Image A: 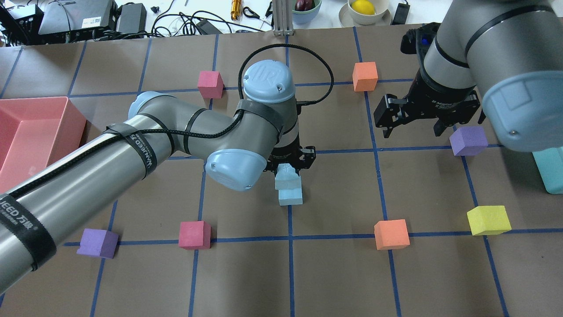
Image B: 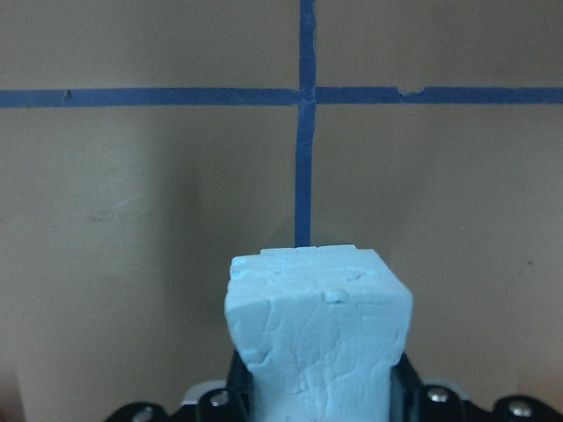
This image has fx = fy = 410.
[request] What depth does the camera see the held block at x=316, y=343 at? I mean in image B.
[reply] 6.0 inches
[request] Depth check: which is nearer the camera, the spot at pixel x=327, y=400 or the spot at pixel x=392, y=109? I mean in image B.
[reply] The spot at pixel x=327, y=400
